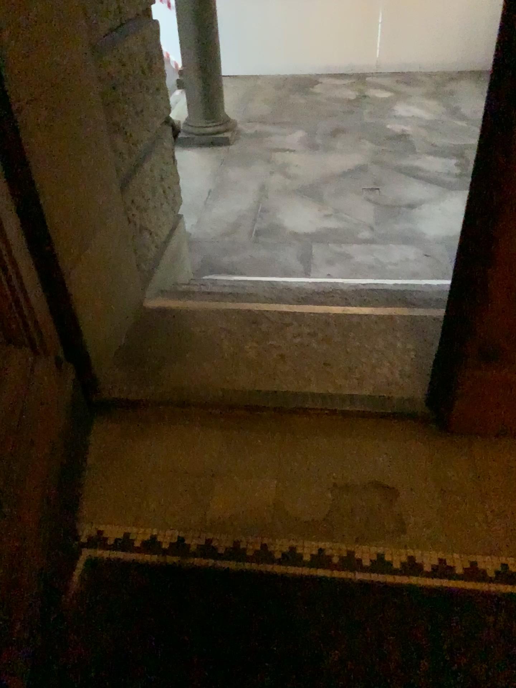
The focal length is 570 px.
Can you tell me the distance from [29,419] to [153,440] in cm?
62

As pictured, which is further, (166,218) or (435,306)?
(166,218)

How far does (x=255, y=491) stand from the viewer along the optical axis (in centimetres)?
173

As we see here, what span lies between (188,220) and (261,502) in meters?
3.55

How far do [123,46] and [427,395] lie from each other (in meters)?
1.84

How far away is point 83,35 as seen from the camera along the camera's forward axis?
6.15ft

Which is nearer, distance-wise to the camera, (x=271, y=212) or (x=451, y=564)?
(x=451, y=564)

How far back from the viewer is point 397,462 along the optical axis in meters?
1.79

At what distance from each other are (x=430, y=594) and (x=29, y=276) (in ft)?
4.27

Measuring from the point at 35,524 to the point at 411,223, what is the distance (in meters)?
4.05

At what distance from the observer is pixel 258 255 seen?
171 inches

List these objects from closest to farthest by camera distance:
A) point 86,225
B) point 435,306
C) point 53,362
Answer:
point 53,362
point 86,225
point 435,306

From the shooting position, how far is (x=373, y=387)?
6.62 ft

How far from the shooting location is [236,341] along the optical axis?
7.50 feet

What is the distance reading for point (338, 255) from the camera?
4316mm

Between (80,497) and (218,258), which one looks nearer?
(80,497)

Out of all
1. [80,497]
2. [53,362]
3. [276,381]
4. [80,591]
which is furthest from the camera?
[276,381]

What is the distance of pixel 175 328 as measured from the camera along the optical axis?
2.38 meters

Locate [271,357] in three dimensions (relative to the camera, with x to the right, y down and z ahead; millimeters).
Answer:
(56, 80, 2188)

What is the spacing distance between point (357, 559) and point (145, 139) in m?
1.99

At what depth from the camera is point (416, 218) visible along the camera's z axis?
4723mm

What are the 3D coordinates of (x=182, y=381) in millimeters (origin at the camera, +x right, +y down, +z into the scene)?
(-271, 165, 2084)

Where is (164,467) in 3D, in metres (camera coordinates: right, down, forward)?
(-0.30, 0.42, 1.82)
